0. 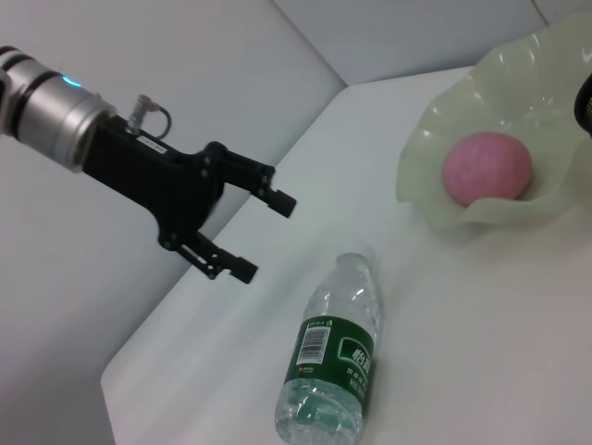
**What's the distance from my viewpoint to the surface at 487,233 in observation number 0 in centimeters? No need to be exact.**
44

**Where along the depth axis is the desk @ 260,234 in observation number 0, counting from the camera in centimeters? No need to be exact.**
76

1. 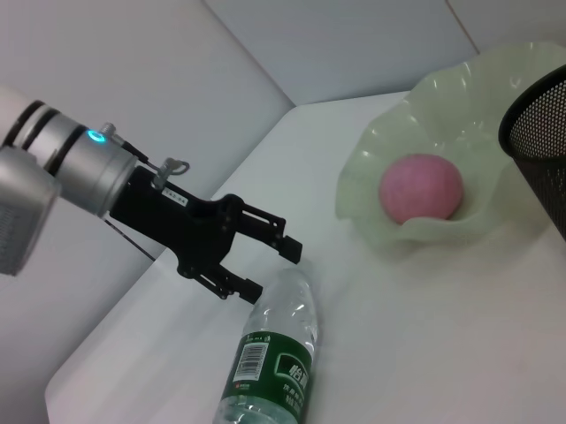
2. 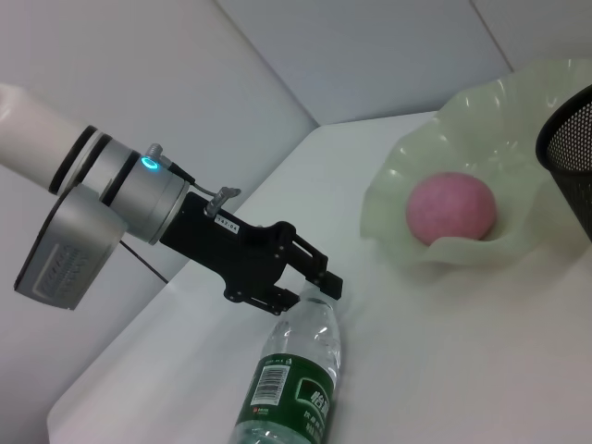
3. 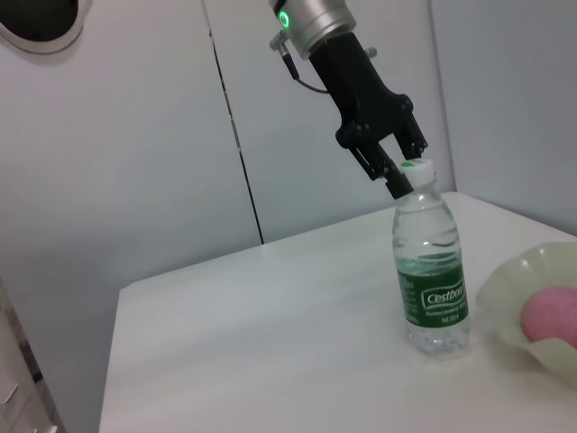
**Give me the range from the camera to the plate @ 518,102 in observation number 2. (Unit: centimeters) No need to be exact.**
48

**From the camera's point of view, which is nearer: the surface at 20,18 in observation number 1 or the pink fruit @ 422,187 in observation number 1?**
pink fruit @ 422,187 in observation number 1

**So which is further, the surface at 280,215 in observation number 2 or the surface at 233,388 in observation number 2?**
surface at 280,215 in observation number 2

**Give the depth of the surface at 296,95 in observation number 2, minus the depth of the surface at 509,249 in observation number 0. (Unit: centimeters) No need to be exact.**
48

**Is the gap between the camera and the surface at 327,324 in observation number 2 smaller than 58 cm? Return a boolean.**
true

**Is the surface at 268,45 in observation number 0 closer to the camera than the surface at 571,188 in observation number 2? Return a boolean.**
false

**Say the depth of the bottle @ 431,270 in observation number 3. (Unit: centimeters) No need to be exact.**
48

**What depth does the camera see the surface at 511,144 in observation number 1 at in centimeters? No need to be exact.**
30

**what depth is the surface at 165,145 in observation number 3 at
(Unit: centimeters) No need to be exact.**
86

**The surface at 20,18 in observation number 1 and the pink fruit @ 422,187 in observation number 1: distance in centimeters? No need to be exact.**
61

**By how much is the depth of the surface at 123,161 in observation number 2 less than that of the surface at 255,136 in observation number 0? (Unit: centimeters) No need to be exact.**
51

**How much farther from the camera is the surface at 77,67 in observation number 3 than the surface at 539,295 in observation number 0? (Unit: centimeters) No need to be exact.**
43

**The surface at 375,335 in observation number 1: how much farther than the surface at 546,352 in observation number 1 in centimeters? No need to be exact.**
10

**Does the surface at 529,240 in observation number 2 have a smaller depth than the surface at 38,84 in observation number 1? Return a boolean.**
true

